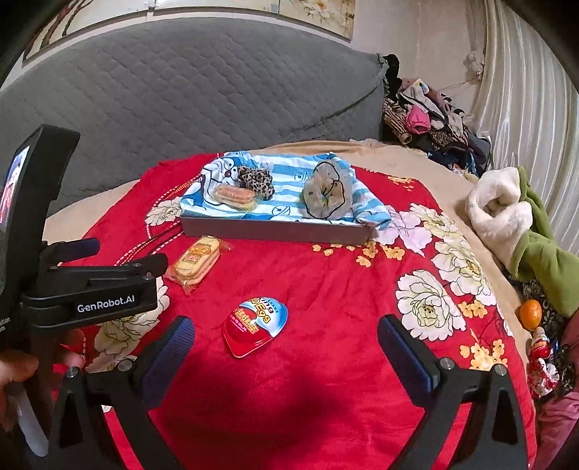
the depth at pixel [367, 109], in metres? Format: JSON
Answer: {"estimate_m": 1.026}
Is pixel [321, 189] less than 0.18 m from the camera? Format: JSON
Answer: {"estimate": false}
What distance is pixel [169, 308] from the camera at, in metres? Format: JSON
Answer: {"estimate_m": 0.242}
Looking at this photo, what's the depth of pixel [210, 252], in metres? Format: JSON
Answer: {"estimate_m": 0.281}
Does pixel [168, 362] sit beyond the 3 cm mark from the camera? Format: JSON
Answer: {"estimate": true}
